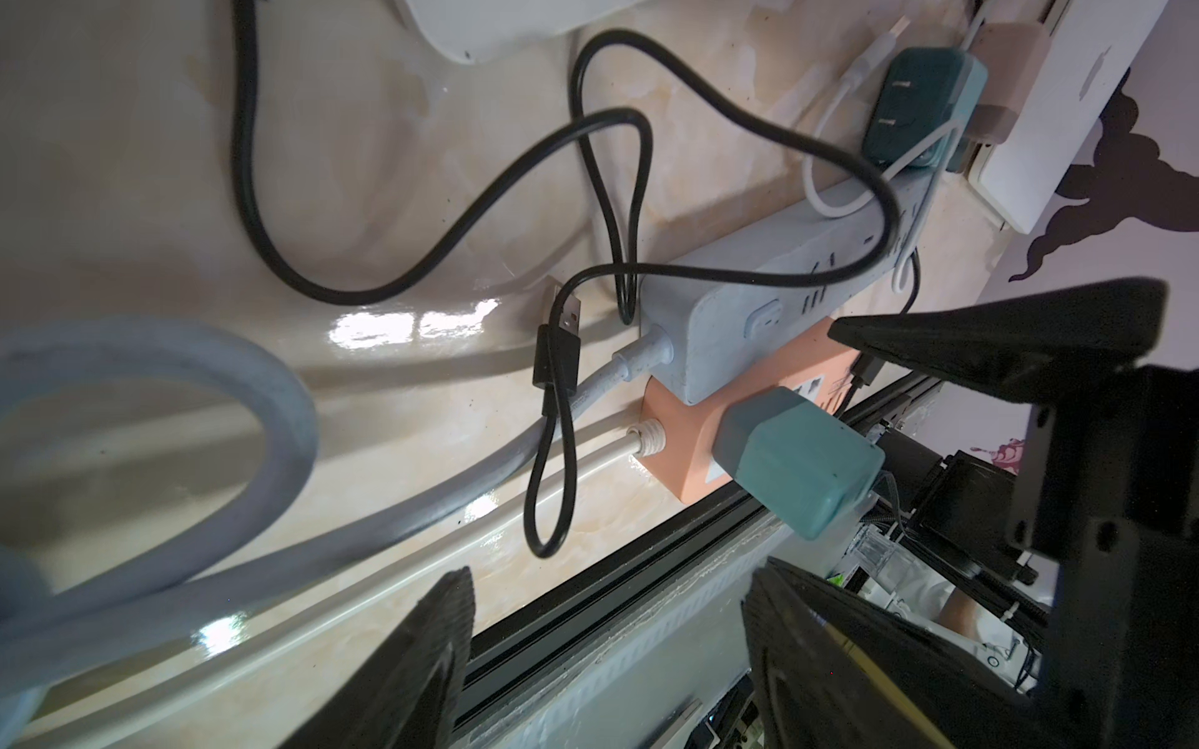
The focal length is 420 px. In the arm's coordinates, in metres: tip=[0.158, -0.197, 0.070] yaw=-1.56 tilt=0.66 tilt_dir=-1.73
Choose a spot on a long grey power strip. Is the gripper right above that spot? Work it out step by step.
Long grey power strip: at (726, 323)
Spot straight below the gripper: (541, 518)
Offset right in the image ≈ 0.076 m
Offset up in the image ≈ 0.029 m
Image right, in the arm's axes = (cos(yaw), sin(yaw)) = (cos(-1.56), sin(-1.56)) = (0.011, -1.000)
Image up, in the arm's axes = (-sin(yaw), cos(yaw)) = (1.000, 0.011)
Move = offset right × image right + offset up × image up = 0.076 × (0.011, -1.000) + 0.029 × (1.000, 0.011) = (0.030, -0.076) m
Goal = tip + move = (0.158, -0.197) + (0.030, -0.076) = (0.188, -0.273) m
Distance to move = √(0.030² + (-0.076)²) = 0.082 m
Lined up (within 0.02 m)? 0.082 ≥ 0.02, so no
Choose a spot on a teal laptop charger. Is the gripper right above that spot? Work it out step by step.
Teal laptop charger: at (934, 82)
Spot straight below the gripper: (541, 518)
Offset right in the image ≈ 0.201 m
Offset up in the image ≈ 0.092 m
Image right, in the arm's axes = (cos(yaw), sin(yaw)) = (cos(-1.56), sin(-1.56)) = (0.011, -1.000)
Image up, in the arm's axes = (-sin(yaw), cos(yaw)) = (1.000, 0.011)
Move = offset right × image right + offset up × image up = 0.201 × (0.011, -1.000) + 0.092 × (1.000, 0.011) = (0.094, -0.200) m
Goal = tip + move = (0.158, -0.197) + (0.094, -0.200) = (0.252, -0.397) m
Distance to move = √(0.094² + (-0.200)²) = 0.221 m
Lined up (within 0.02 m)? 0.221 ≥ 0.02, so no
